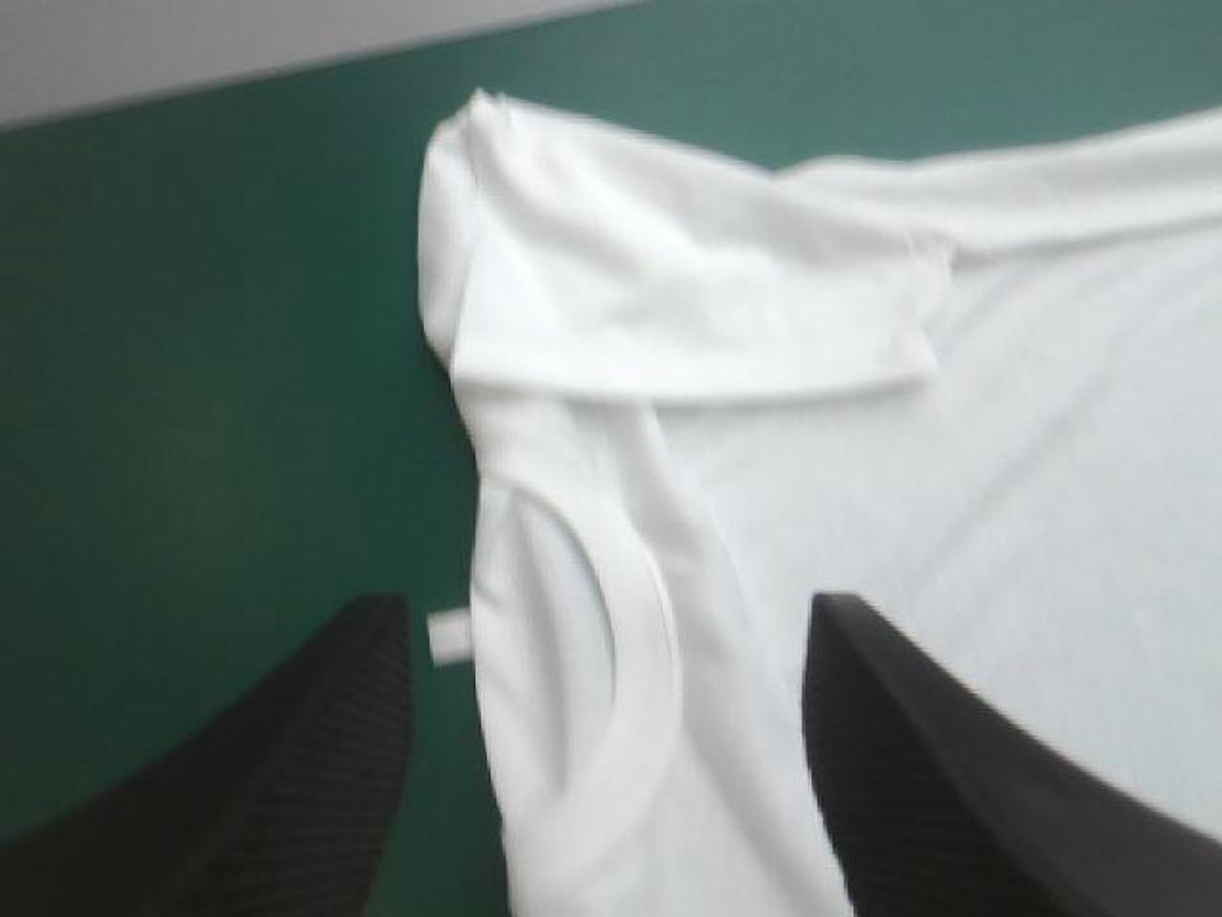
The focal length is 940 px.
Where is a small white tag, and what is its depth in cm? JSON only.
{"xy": [449, 637], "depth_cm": 34.0}
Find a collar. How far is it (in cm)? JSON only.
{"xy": [621, 709], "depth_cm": 32.3}
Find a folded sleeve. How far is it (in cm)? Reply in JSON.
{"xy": [669, 268], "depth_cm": 37.4}
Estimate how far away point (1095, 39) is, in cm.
43.7
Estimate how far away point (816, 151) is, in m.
0.43
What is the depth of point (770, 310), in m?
0.37
